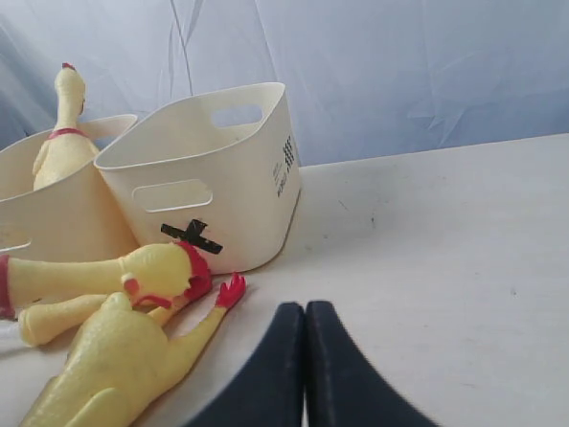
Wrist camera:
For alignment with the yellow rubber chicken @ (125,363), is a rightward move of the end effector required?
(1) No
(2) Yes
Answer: 1
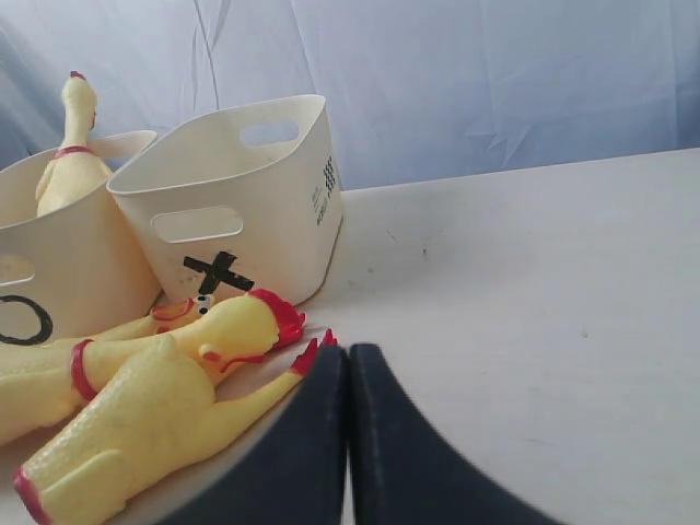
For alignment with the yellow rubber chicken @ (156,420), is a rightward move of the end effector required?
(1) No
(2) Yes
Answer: 1
